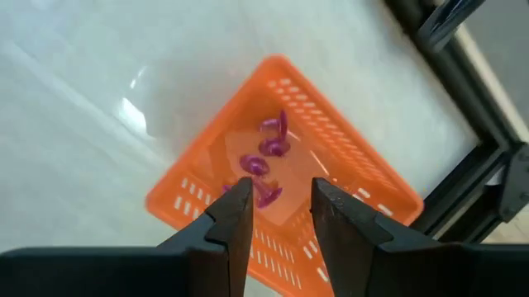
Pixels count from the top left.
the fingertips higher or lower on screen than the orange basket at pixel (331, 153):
Lower
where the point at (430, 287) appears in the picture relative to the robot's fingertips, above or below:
Below
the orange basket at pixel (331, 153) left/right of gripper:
Right
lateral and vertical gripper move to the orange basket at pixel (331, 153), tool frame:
Right: 5 centimeters, down: 3 centimeters
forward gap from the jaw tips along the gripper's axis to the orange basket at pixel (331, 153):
11 centimeters
